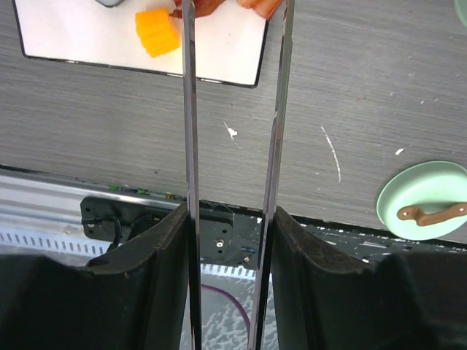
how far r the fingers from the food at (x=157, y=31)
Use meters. 0.161
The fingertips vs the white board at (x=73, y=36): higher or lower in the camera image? Lower
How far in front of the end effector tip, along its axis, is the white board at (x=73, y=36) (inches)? 6.6
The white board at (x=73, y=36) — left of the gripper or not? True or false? True
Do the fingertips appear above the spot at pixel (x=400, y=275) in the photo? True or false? True
